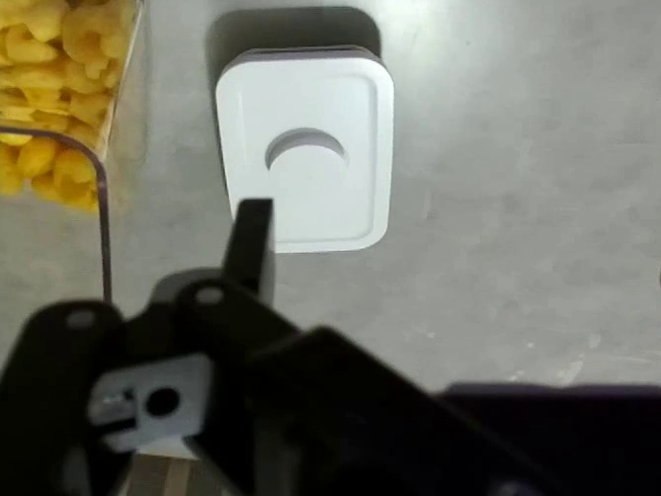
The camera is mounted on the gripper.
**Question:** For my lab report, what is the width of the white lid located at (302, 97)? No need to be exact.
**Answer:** About 4 inches.

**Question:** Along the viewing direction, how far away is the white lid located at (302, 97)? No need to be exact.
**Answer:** 17 inches from the camera.

